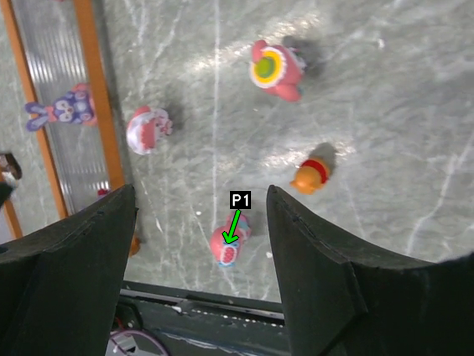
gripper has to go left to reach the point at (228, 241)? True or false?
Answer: False.
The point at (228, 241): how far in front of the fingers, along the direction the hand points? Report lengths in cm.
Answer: 7.7 centimetres.
